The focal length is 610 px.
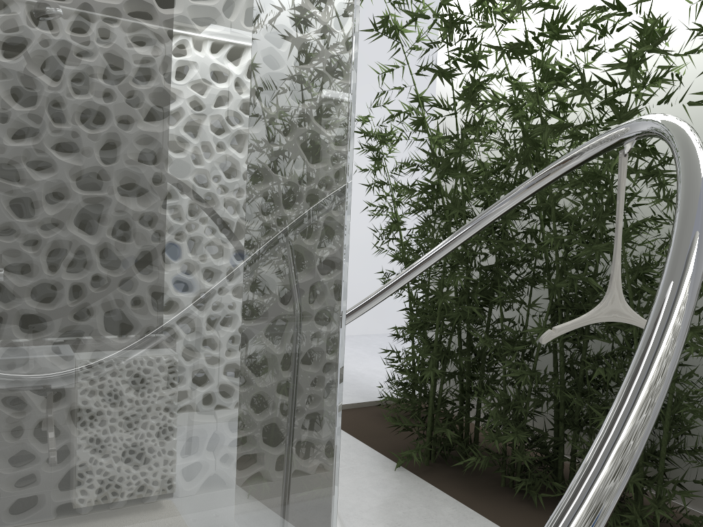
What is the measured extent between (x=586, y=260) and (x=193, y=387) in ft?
9.35

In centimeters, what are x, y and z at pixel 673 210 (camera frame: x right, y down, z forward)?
(207, -34, 392)

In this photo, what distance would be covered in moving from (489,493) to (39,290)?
3.44 metres

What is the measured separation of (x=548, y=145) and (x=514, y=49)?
1031 mm

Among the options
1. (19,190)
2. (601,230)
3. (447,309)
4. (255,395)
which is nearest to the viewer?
(19,190)

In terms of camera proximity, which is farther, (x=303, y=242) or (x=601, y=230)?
(x=601, y=230)

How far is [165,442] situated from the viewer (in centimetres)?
145

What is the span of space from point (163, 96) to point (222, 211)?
0.30 meters

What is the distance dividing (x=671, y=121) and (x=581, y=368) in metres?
2.80

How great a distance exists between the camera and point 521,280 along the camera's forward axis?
423 cm

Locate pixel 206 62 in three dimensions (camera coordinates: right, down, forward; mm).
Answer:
(-345, -479, 1446)

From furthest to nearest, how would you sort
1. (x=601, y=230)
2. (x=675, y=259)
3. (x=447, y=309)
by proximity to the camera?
(x=447, y=309) > (x=601, y=230) > (x=675, y=259)

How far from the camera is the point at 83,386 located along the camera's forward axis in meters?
1.35

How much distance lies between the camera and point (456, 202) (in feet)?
12.8

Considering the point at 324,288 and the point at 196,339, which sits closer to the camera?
the point at 196,339

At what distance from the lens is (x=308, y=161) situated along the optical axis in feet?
5.23

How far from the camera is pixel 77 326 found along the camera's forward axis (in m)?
1.34

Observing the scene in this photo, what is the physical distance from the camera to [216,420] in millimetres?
1514

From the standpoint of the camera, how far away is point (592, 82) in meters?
3.36

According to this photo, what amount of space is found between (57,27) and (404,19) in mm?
9424

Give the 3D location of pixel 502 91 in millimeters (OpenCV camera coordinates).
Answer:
(1310, -1488, 5268)

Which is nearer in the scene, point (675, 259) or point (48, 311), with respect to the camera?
point (675, 259)

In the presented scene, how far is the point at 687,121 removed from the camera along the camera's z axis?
152 inches
